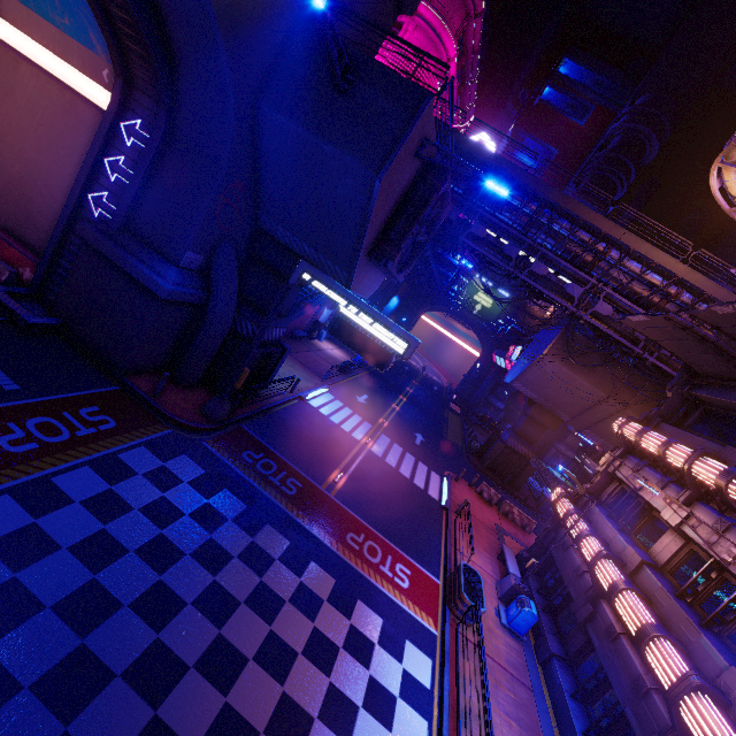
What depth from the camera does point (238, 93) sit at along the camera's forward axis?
1121 cm

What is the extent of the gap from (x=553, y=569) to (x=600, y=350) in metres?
15.7

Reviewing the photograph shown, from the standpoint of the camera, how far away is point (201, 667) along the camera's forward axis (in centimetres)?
741

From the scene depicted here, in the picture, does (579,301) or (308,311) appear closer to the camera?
(579,301)

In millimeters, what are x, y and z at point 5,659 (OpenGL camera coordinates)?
(-5839, -4691, -5922)

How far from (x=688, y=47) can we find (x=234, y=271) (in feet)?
245

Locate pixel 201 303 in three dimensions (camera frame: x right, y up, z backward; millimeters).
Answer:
(-6636, 2595, -14695)

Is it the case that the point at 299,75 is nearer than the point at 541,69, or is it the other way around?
the point at 299,75

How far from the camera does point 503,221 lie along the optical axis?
26.5 meters

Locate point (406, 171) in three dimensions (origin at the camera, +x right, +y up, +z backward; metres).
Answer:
(1.30, 6.61, -12.41)

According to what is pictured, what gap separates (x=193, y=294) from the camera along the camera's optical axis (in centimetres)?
1399

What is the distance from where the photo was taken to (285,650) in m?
8.70

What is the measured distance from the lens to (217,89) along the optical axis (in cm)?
1126

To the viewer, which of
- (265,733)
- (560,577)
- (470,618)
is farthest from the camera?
(560,577)

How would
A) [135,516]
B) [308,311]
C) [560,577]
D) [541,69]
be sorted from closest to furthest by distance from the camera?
[135,516]
[560,577]
[308,311]
[541,69]

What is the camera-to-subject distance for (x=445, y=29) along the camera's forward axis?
35781mm

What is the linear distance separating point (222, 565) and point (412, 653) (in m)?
6.15

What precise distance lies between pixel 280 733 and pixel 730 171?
104 ft

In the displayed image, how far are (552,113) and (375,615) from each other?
79994 mm

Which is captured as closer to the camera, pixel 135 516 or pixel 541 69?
pixel 135 516

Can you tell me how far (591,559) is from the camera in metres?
13.3

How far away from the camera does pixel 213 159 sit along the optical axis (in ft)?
41.4

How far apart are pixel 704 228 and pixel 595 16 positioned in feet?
138
